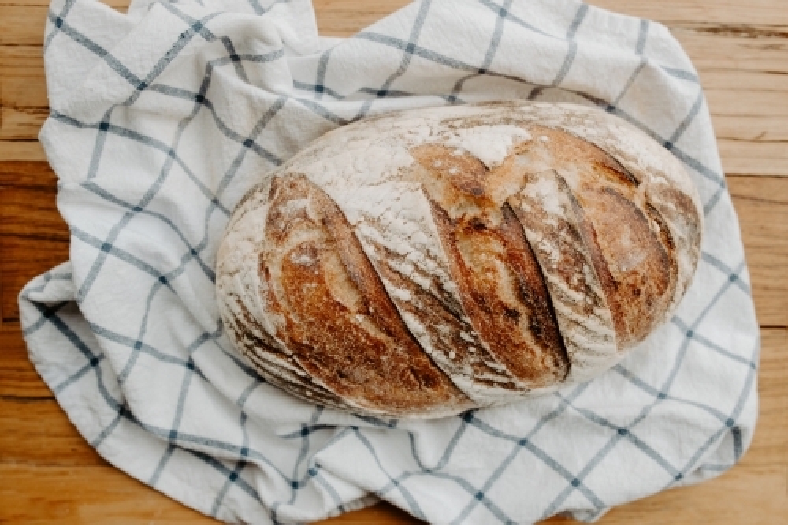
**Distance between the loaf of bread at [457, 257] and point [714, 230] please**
18.8cm.

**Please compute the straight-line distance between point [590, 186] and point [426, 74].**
12.7cm.

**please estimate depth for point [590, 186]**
60.5cm.

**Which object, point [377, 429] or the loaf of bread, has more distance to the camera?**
Point [377, 429].

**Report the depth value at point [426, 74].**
67.2cm.

